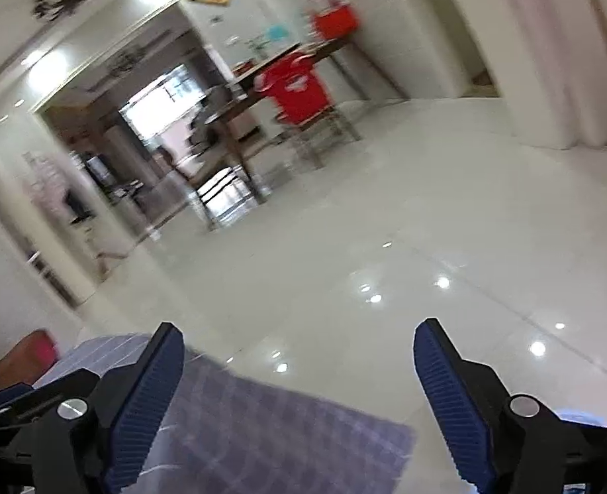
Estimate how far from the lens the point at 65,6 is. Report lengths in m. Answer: 2.325 meters
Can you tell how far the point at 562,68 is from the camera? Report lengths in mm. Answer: 1160 millimeters
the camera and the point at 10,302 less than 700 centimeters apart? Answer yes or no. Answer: Yes
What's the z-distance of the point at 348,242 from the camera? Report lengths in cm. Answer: 186.4 centimeters
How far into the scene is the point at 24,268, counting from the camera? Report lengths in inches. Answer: 117.1 inches
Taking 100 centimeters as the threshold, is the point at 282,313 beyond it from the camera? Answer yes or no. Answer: Yes
